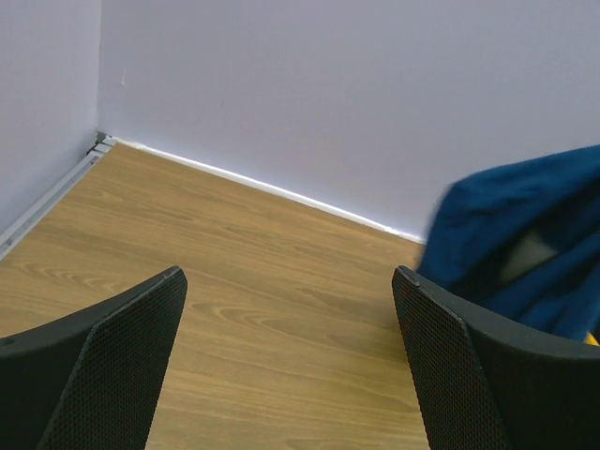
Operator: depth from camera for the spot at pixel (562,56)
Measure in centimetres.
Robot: 58.6
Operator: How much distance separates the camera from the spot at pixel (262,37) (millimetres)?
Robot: 584
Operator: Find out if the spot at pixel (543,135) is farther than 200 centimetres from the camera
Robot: no
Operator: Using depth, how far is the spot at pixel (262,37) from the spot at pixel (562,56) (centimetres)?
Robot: 48.5
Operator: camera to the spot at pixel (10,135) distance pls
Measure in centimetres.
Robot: 44.7
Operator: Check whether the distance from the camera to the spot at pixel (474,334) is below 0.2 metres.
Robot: yes
